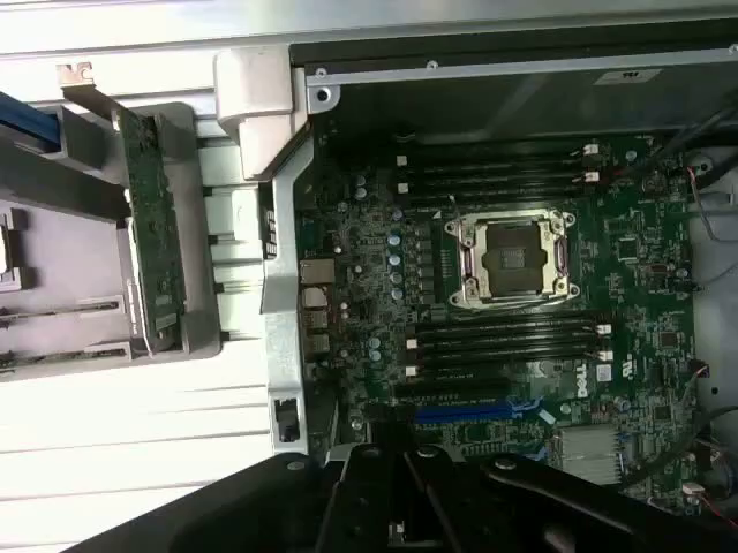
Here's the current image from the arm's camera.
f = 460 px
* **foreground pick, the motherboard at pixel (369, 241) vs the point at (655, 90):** The point at (655, 90)
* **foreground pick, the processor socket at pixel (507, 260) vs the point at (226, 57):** The point at (226, 57)
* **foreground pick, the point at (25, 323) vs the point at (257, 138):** The point at (257, 138)
